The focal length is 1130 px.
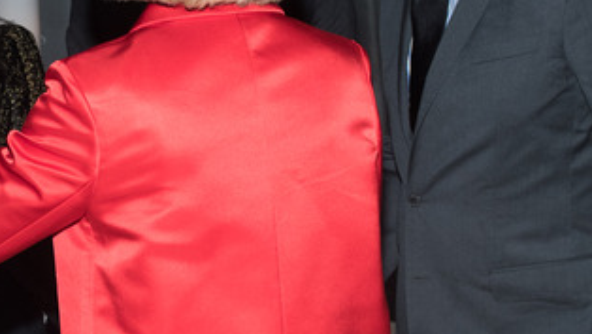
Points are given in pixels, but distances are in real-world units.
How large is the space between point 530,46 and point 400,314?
1.99ft

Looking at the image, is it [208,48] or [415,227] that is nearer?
[208,48]

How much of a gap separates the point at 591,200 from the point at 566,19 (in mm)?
332

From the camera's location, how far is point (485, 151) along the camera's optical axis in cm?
210

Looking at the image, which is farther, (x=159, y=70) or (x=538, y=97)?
(x=538, y=97)

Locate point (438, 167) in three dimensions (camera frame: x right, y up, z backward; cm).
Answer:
(26, 0, -214)

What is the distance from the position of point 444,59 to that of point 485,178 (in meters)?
0.23

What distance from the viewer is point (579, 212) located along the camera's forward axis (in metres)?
2.11

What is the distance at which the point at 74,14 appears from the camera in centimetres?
314

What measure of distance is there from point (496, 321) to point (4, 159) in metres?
1.00

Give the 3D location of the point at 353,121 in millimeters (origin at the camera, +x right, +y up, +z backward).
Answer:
(84, 68, -1713)

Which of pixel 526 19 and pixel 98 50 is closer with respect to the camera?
pixel 98 50

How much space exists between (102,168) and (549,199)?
0.89m

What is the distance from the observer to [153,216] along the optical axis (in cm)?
160

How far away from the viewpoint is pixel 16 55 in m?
3.17

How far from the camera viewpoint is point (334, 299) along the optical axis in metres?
1.71

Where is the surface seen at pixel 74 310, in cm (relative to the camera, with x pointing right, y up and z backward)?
(-33, -21, -166)

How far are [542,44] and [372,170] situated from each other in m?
0.49

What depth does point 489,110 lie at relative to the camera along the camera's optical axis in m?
2.08

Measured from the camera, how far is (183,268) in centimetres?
161

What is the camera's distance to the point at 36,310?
10.0 feet
